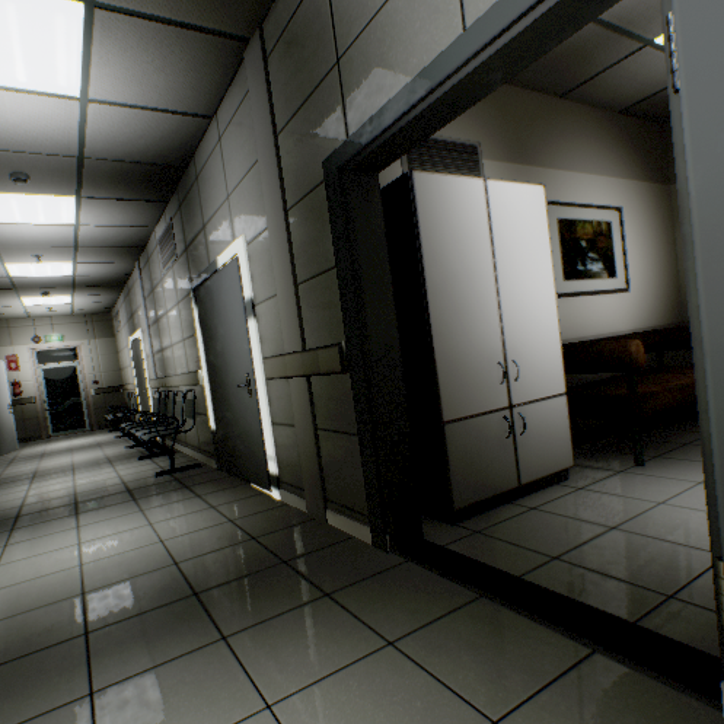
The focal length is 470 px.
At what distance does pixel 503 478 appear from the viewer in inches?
120

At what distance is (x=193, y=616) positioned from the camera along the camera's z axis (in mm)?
2066

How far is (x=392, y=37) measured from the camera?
2097 mm

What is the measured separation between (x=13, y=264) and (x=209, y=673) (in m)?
8.00

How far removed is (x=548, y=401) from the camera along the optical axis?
10.9 feet

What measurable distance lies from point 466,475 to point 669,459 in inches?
74.8

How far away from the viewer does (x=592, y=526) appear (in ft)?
8.55

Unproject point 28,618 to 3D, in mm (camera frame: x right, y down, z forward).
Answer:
(-1700, 1307, 2210)

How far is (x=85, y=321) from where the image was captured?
12.8 meters

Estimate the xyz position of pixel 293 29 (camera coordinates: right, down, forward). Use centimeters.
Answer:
(-41, -191, 278)

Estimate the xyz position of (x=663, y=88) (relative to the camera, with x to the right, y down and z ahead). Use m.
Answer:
(2.91, -2.64, 4.86)

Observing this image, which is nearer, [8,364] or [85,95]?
[85,95]

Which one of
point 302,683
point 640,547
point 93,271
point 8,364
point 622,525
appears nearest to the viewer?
point 302,683

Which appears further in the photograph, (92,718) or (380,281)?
(380,281)

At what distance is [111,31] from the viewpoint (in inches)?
114

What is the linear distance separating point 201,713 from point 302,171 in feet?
8.96

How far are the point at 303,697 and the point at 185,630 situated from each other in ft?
2.48

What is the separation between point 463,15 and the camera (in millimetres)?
1774

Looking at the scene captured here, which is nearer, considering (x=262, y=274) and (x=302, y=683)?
(x=302, y=683)

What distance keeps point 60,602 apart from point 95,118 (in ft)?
11.8

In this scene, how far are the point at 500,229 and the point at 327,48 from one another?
1.48 metres

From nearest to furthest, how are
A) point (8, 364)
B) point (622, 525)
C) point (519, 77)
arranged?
point (622, 525) → point (519, 77) → point (8, 364)

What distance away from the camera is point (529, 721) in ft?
4.31
